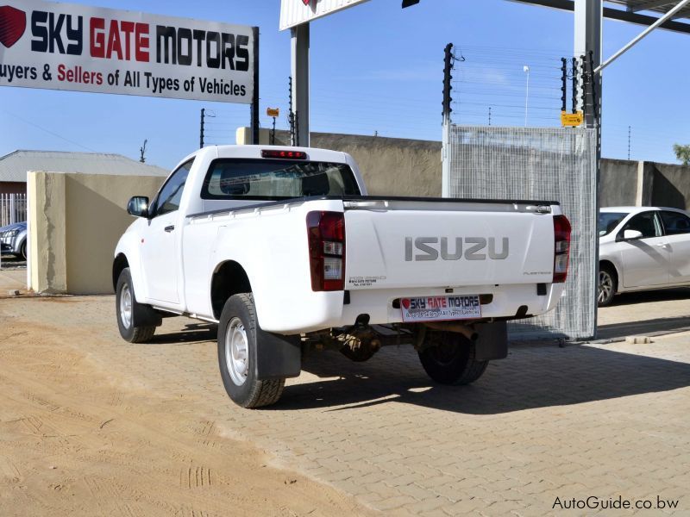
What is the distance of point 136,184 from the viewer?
14477 mm

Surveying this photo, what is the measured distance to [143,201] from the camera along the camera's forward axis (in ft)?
29.1

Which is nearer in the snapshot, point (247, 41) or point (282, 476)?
point (282, 476)

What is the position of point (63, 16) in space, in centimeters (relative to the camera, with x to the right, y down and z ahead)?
(-462, -397, 1323)

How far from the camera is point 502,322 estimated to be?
6840 mm

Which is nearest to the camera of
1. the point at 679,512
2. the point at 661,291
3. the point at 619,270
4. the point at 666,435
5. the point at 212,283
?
the point at 679,512

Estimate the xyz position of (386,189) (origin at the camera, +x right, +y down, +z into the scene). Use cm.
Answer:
(82, -137, 1591)

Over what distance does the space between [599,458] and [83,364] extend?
16.8ft

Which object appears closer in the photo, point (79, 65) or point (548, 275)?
point (548, 275)

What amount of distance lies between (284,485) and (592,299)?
6.28 m

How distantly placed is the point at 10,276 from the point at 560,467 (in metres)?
14.7

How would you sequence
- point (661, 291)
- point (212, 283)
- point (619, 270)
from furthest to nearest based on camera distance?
point (661, 291)
point (619, 270)
point (212, 283)

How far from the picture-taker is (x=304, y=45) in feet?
46.0

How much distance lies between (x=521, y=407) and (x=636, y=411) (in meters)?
0.91

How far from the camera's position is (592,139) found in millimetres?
9797

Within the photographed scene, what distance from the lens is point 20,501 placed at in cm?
431

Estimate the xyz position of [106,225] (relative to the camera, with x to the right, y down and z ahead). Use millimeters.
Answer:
(-4213, -587, 14266)

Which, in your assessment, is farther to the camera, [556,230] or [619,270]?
[619,270]

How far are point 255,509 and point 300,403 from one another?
2373 millimetres

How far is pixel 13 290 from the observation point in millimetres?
14047

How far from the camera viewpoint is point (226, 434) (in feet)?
18.5

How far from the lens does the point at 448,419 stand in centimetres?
620

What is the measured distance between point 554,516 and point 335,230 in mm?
2274
